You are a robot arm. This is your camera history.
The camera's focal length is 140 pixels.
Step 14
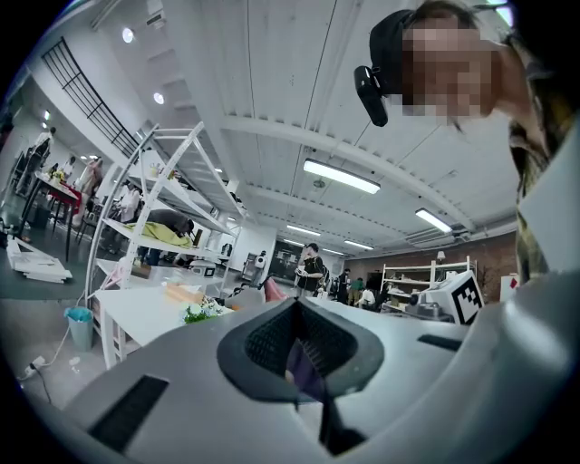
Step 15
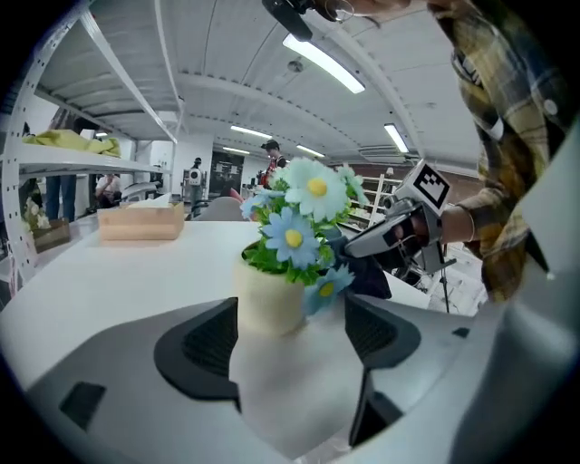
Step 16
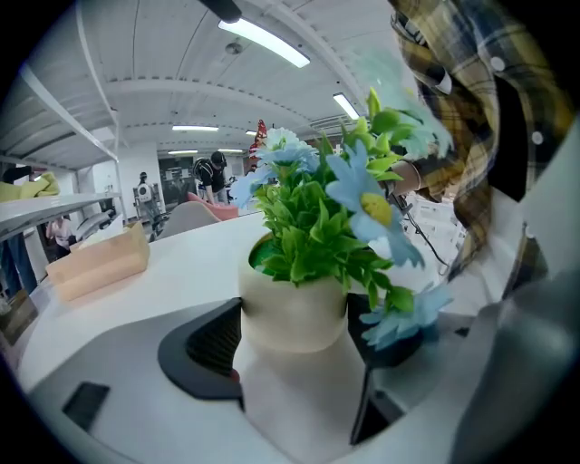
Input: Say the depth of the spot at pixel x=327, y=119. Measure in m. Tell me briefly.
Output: 3.34 meters from the camera.
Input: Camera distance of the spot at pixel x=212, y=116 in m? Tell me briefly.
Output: 2.76 meters or so.
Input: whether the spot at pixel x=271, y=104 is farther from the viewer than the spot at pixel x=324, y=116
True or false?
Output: false
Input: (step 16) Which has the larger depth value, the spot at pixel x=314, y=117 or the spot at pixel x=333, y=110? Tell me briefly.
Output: Looks like the spot at pixel x=314, y=117.
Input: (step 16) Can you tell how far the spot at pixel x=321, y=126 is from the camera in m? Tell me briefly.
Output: Maybe 3.68 meters.
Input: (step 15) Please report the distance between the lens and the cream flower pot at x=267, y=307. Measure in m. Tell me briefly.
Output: The depth is 0.13 meters.
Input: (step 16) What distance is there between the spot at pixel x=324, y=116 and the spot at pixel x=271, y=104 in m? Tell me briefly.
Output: That's roughly 1.66 meters.
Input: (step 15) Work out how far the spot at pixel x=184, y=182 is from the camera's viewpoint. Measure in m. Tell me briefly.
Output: That's 4.09 meters.
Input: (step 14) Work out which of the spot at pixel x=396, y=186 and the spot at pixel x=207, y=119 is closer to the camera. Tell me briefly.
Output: The spot at pixel x=207, y=119, I think.
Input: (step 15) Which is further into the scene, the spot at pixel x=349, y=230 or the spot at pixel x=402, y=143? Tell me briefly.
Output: The spot at pixel x=349, y=230 is deeper.
